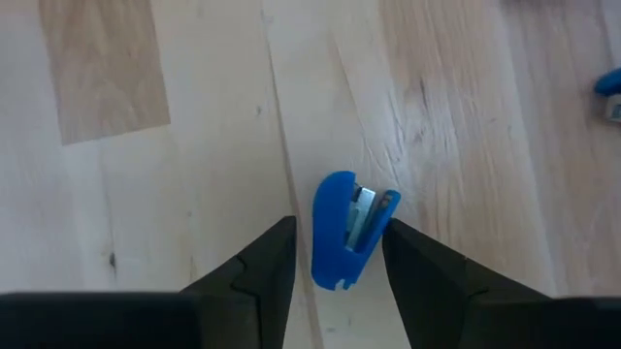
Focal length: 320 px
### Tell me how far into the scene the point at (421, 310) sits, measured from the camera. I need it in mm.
about 76 mm

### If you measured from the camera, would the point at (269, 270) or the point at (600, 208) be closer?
the point at (269, 270)

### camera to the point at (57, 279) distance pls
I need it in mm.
about 127 mm

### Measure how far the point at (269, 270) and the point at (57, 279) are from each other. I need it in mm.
about 113 mm

